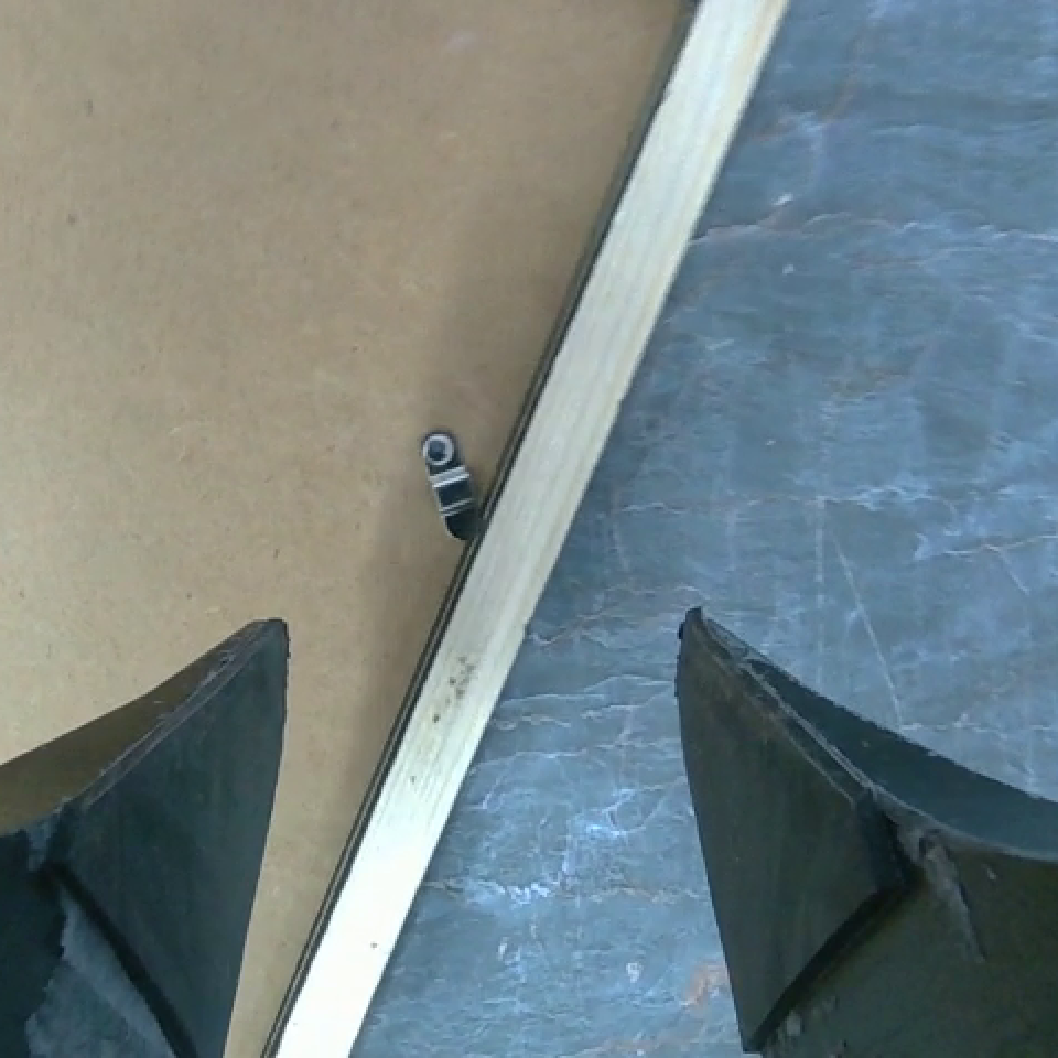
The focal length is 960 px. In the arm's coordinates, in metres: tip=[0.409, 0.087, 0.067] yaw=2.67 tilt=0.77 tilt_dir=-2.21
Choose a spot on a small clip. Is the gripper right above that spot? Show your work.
Small clip: pixel (452, 490)
Spot straight below the gripper: (454, 595)
Gap right in the picture ≈ 0.001 m
Gap up in the picture ≈ 0.021 m
Picture right, in the arm's axes = (cos(yaw), sin(yaw)) = (cos(2.67), sin(2.67)) = (-0.891, 0.454)
Picture up, in the arm's axes = (-sin(yaw), cos(yaw)) = (-0.454, -0.891)
Move = gap right * picture right + gap up * picture up = 0.001 * (-0.891, 0.454) + 0.021 * (-0.454, -0.891) = (-0.010, -0.018) m
New position = tip + move = (0.409, 0.087) + (-0.010, -0.018) = (0.399, 0.069) m
Length of the move = sqrt((-0.010)^2 + (-0.018)^2) = 0.021 m
Lined up (within 0.02 m)? 0.021 >= 0.02, so no
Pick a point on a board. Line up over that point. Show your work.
Board: pixel (51, 276)
Spot straight below the gripper: (454, 595)
Gap right in the picture ≈ -0.073 m
Gap up in the picture ≈ 0.060 m
Picture right, in the arm's axes = (cos(yaw), sin(yaw)) = (cos(2.67), sin(2.67)) = (-0.891, 0.454)
Picture up, in the arm's axes = (-sin(yaw), cos(yaw)) = (-0.454, -0.891)
Move = gap right * picture right + gap up * picture up = -0.073 * (-0.891, 0.454) + 0.060 * (-0.454, -0.891) = (0.038, -0.087) m
New position = tip + move = (0.409, 0.087) + (0.038, -0.087) = (0.447, 0.000) m
Length of the move = sqrt(0.038^2 + (-0.087)^2) = 0.095 m
Lined up before moving (within 0.02 m)? 0.095 >= 0.02, so no
